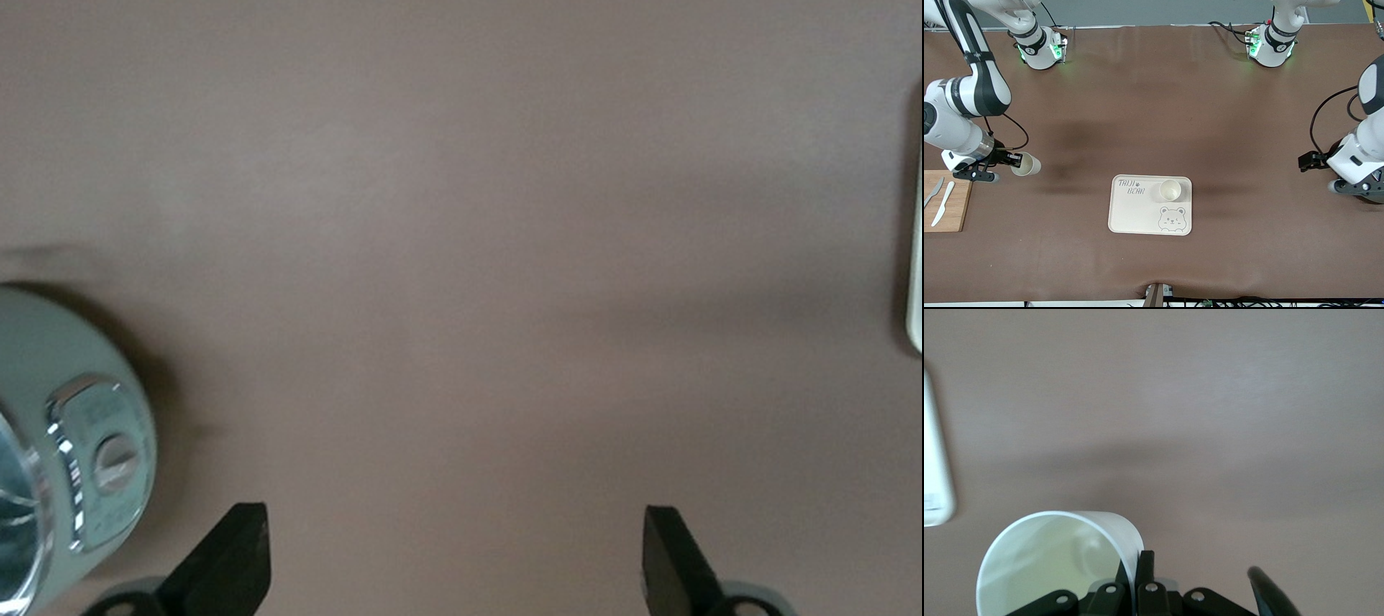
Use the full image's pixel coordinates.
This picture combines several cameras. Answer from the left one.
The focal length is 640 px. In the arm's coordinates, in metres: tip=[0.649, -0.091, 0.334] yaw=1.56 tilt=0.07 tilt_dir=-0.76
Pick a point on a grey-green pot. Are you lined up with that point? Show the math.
Grey-green pot: at (41, 449)
Where the gripper would land: (503, 318)
Error right in the image ≈ -0.288 m
Error up in the image ≈ -0.059 m
Image right, in the arm's axes = (cos(yaw), sin(yaw)) = (cos(1.56), sin(1.56)) = (0.011, 1.000)
Image up, in the arm's axes = (-sin(yaw), cos(yaw)) = (-1.000, 0.011)
Move = error right × image right + error up × image up = -0.288 × (0.011, 1.000) + (-0.059) × (-1.000, 0.011) = (0.056, -0.289) m
Goal = tip + move = (0.649, -0.091) + (0.056, -0.289) = (0.705, -0.380) m
Distance to move = √(0.056² + (-0.289)²) = 0.294 m
Lined up (within 0.02 m)? 0.294 ≥ 0.02, so no
